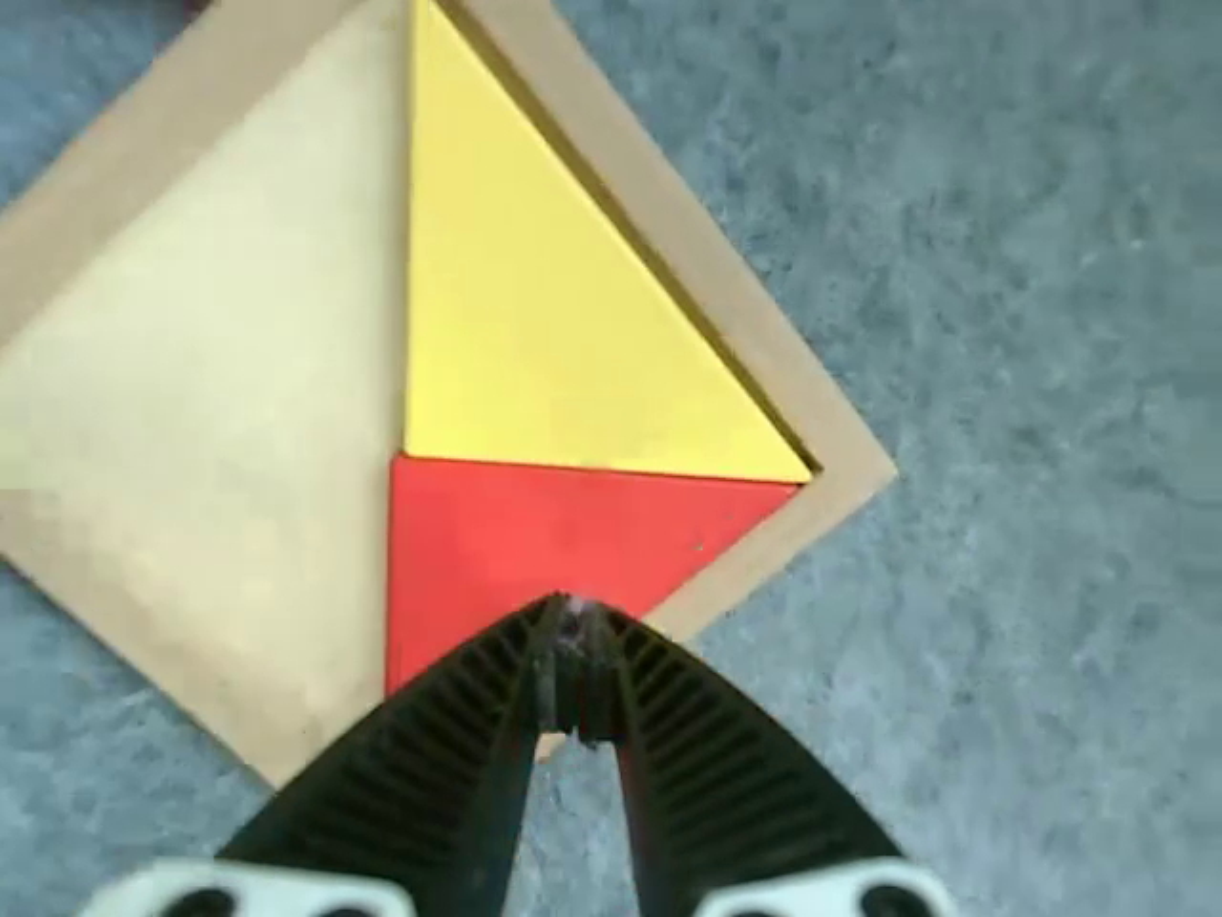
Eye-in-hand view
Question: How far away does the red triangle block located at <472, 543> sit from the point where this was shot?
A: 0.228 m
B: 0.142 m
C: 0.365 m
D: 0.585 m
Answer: B

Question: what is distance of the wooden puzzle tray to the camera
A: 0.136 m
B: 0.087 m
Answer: A

